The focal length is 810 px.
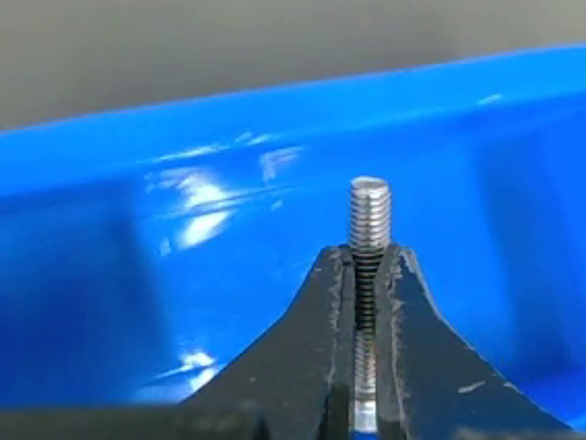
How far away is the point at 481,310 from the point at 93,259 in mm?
120

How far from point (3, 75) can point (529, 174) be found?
6.17 inches

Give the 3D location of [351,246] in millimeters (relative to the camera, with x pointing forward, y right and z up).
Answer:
(136, 10, -4)

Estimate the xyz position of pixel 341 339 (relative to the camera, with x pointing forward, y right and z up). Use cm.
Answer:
(10.0, 0.6, -1.5)

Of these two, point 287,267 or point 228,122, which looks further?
point 287,267

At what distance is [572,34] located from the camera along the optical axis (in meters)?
0.286

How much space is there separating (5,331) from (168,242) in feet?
0.154

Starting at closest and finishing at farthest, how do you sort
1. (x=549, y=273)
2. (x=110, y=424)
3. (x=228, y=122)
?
(x=110, y=424) < (x=228, y=122) < (x=549, y=273)

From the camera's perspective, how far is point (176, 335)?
0.227 meters

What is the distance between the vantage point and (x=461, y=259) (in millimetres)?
257

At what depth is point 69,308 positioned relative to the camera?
0.219m

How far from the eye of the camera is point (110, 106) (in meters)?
0.232

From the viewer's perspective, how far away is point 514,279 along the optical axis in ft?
0.854

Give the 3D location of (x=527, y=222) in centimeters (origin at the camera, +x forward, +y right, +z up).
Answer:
(25.5, 7.6, -0.1)

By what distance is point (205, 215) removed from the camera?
23.3cm

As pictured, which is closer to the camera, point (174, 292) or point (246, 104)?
point (246, 104)

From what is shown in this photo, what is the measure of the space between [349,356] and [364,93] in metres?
0.082

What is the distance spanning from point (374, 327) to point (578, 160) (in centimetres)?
13.9

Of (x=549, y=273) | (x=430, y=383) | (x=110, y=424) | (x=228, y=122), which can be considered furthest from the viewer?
(x=549, y=273)

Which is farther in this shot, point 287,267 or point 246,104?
point 287,267

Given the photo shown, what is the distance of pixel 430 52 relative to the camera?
266mm

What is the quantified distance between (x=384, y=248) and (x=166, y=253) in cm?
10.5

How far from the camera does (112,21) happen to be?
0.770 ft
